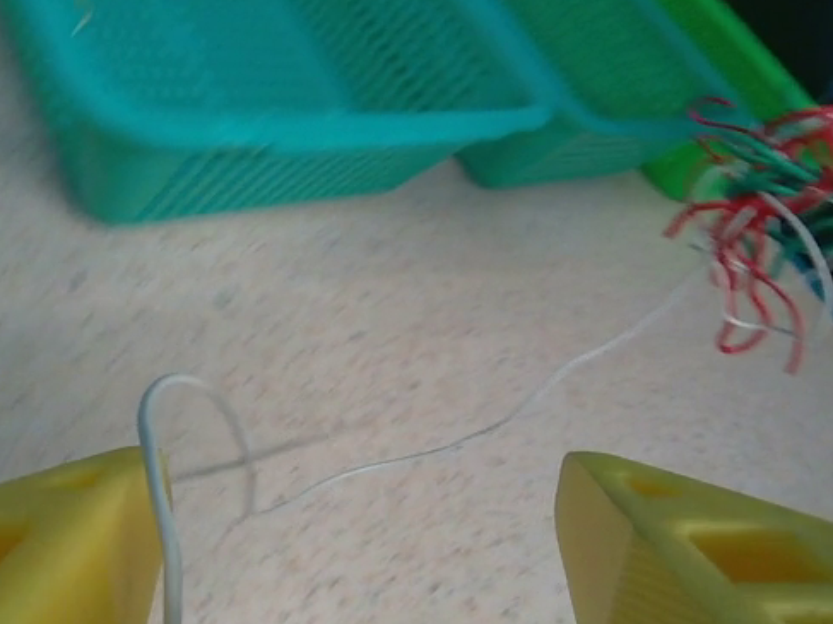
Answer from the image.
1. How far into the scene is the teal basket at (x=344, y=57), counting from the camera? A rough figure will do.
44 centimeters
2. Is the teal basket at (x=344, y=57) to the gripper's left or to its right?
left
